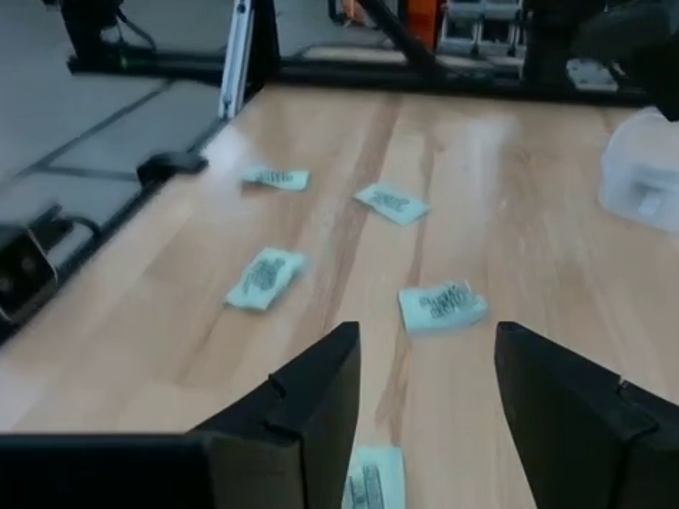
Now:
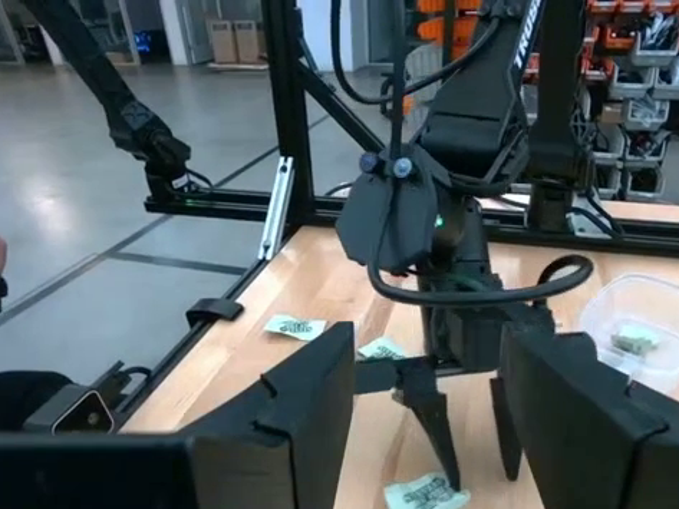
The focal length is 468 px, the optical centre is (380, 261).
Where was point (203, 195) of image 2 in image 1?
[142, 54]
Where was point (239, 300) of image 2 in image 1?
[201, 154]
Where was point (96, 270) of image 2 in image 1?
[21, 186]
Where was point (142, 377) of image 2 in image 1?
[89, 233]
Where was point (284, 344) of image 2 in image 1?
[264, 196]
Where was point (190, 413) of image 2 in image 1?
[155, 266]
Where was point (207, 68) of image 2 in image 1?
out of view
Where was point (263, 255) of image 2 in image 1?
[224, 113]
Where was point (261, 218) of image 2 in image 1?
[218, 73]
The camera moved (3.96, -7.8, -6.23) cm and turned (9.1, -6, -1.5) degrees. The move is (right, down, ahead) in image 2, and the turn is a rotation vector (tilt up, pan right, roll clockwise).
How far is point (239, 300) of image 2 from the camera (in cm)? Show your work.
In image 1: (201, 154)
Lens distortion: small
Corrected for the turn = (201, 154) rotated by (-9.1, 6, 1.5) degrees = (260, 229)
Shift in y = 229 - 300 = -71 px
Pixels from centre = 229 - 261 = -32 px
Depth = (focal length · move down - pixels from centre · move ahead) / shift = (468 · (-7.8) - (-32) · (-6.23)) / (-71) = (-3650.4 - 199.36) / (-71) = -3849.76 / (-71) = 54.2 cm
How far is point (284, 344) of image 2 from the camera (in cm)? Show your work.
In image 1: (264, 196)
Lens distortion: small
Corrected for the turn = (264, 196) rotated by (-9.1, 6, 1.5) degrees = (317, 269)
Shift in y = 269 - 344 = -75 px
Pixels from centre = 269 - 261 = 8 px
Depth = (focal length · move down - pixels from centre · move ahead) / shift = (468 · (-7.8) - 8 · (-6.23)) / (-75) = (-3650.4 - (-49.84)) / (-75) = -3600.56 / (-75) = 48.0 cm
